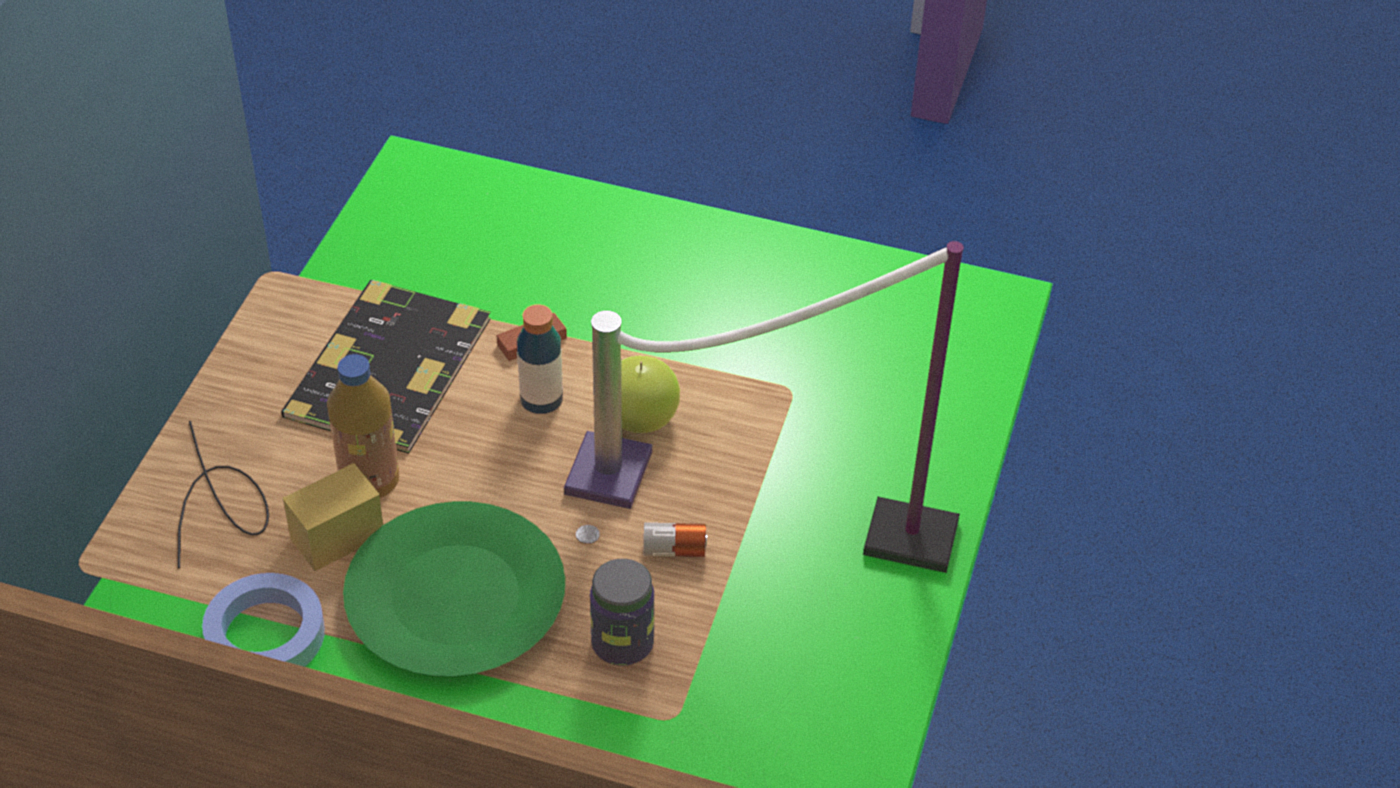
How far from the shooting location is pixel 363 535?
203.2cm

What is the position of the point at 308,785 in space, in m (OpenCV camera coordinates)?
(-0.273, 0.273, 1.440)

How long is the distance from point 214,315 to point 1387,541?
6.104 ft

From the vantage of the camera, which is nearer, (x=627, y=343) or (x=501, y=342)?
(x=627, y=343)

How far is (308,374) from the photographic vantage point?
218.9 centimetres

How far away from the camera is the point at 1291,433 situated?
11.263 ft

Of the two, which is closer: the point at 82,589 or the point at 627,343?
the point at 627,343

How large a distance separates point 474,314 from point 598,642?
479 mm

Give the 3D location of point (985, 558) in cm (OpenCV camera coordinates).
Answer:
(44.7, 25.7, 323.5)

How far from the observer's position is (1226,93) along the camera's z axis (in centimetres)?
405.5

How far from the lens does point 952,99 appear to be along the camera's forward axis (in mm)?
3939

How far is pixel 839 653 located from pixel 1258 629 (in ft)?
4.558

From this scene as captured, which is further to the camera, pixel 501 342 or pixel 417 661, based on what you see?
pixel 501 342

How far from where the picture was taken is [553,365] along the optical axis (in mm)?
2126

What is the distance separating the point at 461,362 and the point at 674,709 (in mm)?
499

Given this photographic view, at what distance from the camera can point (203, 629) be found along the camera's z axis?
1.940m

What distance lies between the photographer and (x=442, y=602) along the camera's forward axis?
199.3 centimetres
